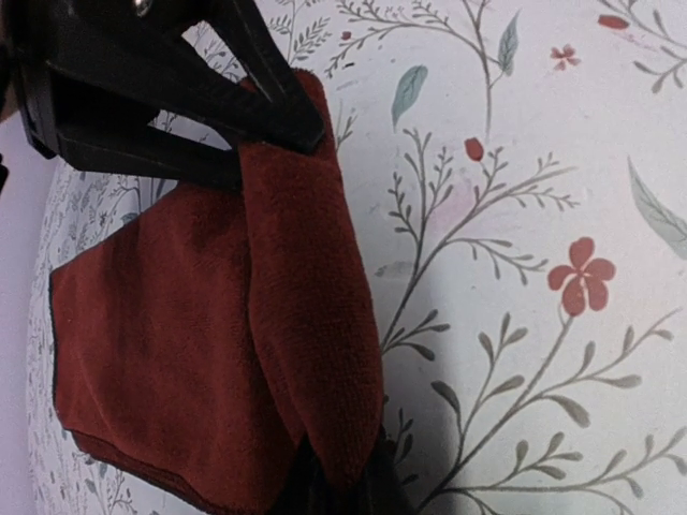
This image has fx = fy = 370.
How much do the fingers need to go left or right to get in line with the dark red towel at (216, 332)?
left 4.3 cm
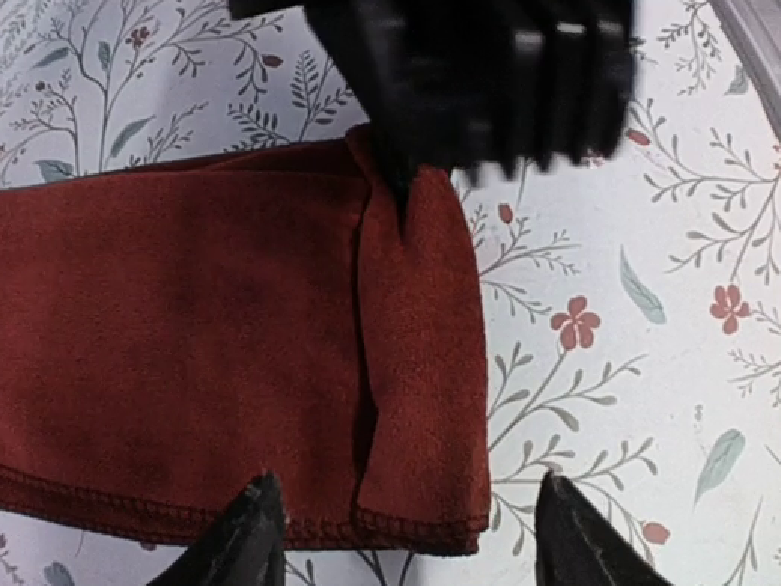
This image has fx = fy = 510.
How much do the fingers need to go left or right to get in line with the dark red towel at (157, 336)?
left 8.8 cm
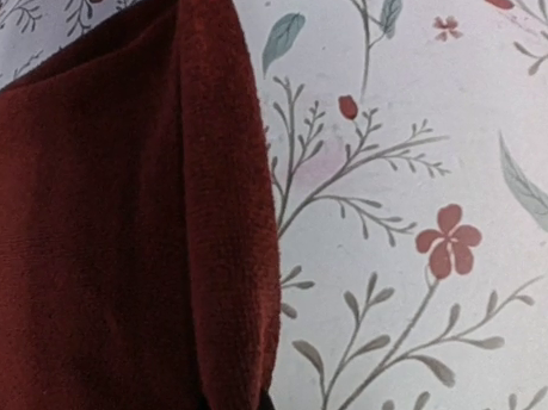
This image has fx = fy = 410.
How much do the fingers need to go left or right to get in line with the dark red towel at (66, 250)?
left 5.4 cm
